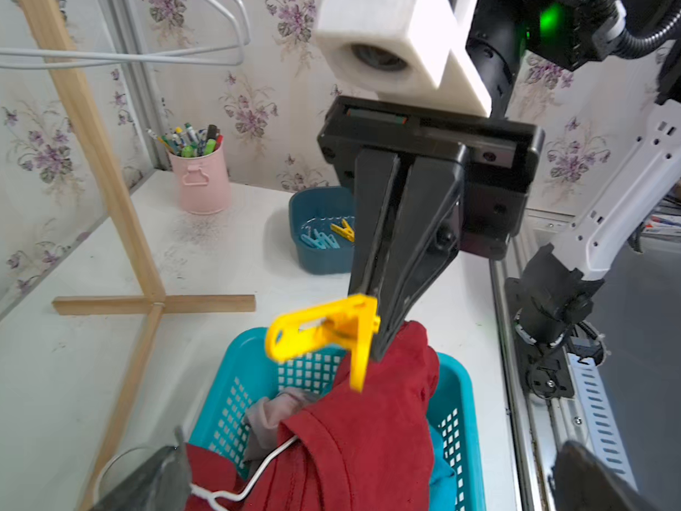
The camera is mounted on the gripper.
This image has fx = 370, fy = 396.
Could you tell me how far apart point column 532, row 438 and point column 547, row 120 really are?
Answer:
520 mm
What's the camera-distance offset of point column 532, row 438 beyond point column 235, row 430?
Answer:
62 mm
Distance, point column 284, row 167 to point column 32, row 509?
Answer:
642 mm
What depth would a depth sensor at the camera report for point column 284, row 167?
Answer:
849 mm
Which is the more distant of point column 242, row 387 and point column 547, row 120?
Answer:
Point column 547, row 120
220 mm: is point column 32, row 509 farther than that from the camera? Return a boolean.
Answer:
True
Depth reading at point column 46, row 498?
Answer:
411 mm
